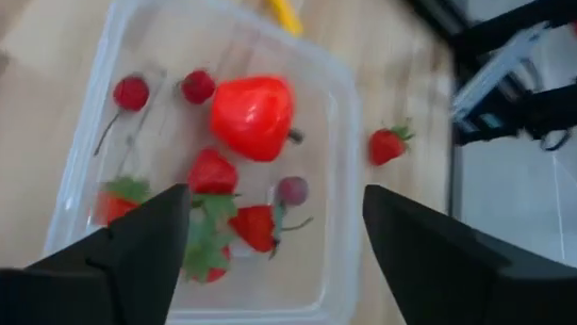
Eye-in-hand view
Operator: For someone facing the camera, would it be right to tell them the strawberry at (389, 140) is on their right compared to the red berry at (197, 85)?
A) yes B) no
Robot: B)
Operator: Suppose a detector swapped the horizontal pixel positions of the strawberry at (389, 140) and the red berry at (197, 85), with x growing rightward. Would the x-value it gives the strawberry at (389, 140) be too small or too large?
A) too small B) too large
Robot: A)
